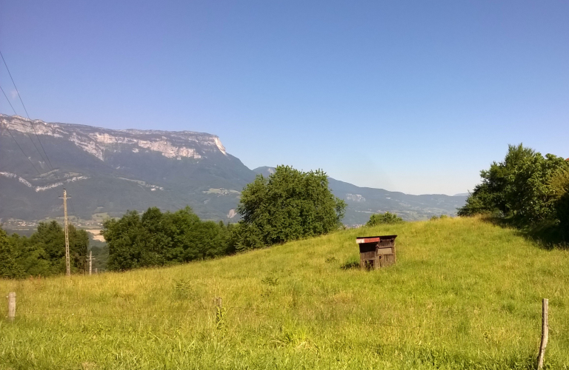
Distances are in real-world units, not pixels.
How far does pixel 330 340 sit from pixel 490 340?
9.68ft

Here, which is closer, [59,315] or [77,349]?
[77,349]

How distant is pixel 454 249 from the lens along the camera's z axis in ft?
60.6

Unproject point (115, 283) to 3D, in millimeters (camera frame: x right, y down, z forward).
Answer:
(-6935, 4069, 14375)

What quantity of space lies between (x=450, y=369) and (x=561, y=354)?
1.88 metres

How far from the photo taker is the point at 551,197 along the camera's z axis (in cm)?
2094

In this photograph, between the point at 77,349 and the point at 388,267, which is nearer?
the point at 77,349

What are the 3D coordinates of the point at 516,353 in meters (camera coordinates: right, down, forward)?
(3.75, 2.72, 5.65)

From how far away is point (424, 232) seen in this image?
23844mm

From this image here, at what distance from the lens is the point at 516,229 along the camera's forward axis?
21.2 m

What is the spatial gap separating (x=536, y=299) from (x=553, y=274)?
11.9 feet

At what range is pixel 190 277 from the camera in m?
16.9

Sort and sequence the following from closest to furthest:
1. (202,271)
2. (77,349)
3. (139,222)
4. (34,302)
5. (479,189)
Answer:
(77,349), (34,302), (202,271), (479,189), (139,222)

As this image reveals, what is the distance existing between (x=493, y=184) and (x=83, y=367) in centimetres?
4797

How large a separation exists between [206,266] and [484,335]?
18812 millimetres

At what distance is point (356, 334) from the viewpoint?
676cm

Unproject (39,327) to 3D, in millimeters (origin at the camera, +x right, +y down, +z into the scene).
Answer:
(-5185, 3020, 7398)

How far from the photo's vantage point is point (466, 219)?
25938 millimetres

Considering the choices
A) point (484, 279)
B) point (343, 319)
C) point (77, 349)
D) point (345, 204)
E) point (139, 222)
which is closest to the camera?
point (77, 349)

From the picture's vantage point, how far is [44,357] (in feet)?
17.8

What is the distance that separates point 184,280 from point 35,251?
6646cm

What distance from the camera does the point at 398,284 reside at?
12.4 metres
